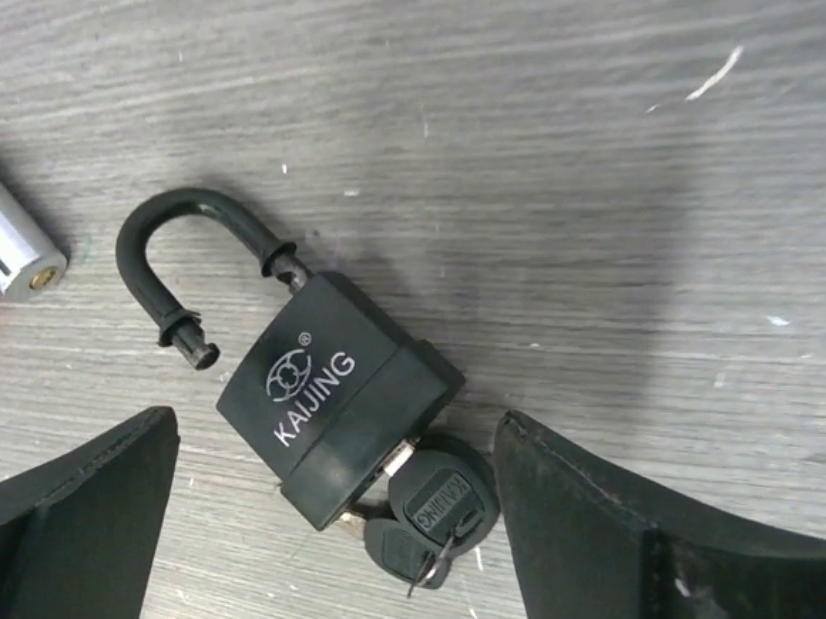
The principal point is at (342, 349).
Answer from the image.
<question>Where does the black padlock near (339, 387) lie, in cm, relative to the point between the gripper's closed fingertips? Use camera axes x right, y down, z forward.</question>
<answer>0.2, -0.8, 0.8</answer>
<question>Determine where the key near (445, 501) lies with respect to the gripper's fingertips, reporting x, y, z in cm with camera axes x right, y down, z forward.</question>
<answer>2.9, 2.1, 0.9</answer>
